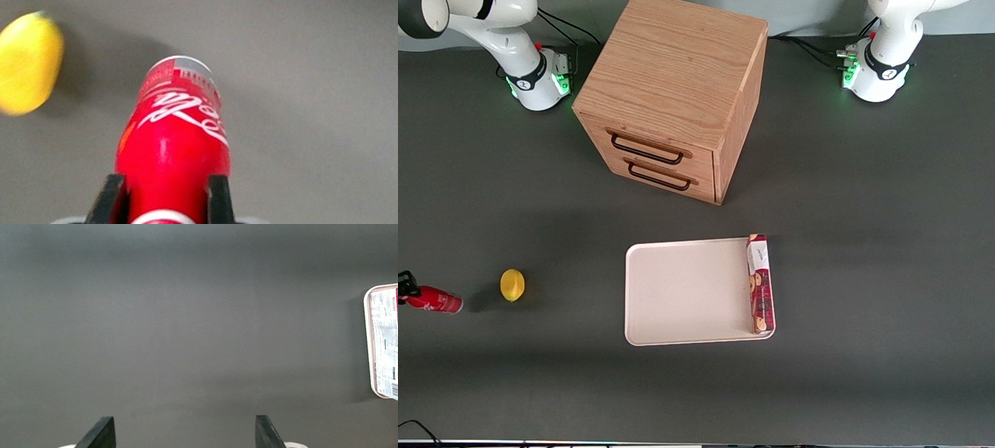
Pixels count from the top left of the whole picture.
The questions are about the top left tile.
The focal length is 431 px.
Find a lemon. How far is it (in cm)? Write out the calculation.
Position in the image: (22, 63)
Endpoints: (6, 114), (40, 12)
Apparent size = √((40 − 6)² + (114 − 12)²) = 108 px
Actual size ≈ 8.5 cm
Distance = focal length × actual size ÷ apparent size = 431 × 8.5 ÷ 108 = 33.9 cm
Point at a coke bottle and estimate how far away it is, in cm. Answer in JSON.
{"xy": [170, 152], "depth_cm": 15.7}
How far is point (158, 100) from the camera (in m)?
0.191
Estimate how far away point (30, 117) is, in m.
0.377
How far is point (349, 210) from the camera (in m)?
0.392
